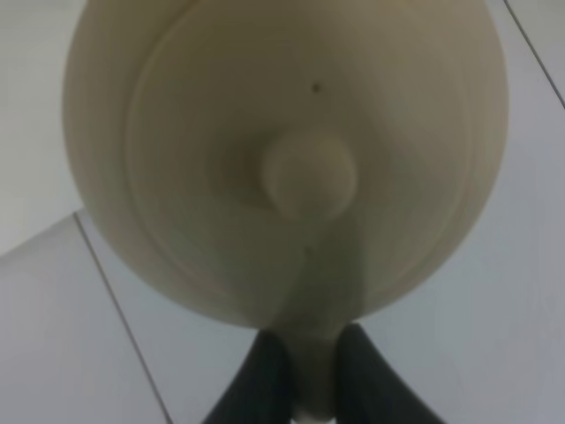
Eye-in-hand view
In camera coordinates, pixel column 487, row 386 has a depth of 429 millimetres.
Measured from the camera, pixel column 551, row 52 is 422 millimetres away.
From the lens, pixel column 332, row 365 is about 109 millimetres away.
